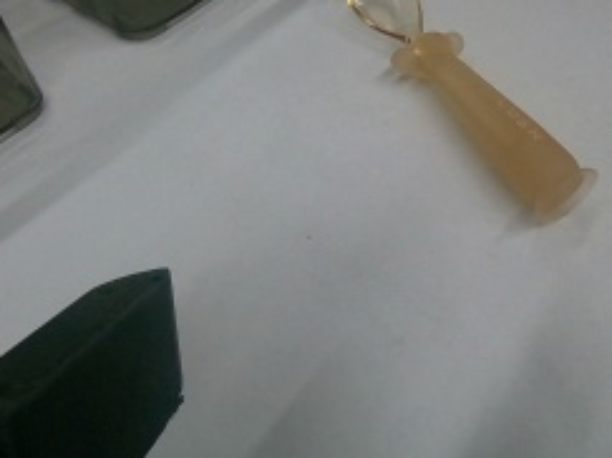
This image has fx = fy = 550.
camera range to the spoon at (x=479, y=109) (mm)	165
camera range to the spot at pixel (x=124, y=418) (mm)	78
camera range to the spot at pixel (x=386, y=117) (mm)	182
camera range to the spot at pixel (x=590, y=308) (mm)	138
